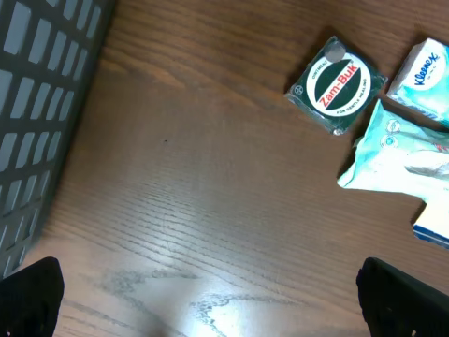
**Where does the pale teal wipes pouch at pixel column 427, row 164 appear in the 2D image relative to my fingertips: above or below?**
In the 2D image, the pale teal wipes pouch at pixel column 427, row 164 is above the fingertips.

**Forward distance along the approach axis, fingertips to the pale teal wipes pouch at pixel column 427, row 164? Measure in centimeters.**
16.2 cm.

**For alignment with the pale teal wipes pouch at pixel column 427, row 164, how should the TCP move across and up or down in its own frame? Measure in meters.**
The gripper should go 0.188 m right and 0.037 m down.

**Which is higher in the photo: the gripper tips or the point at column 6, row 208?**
The point at column 6, row 208 is higher in the photo.

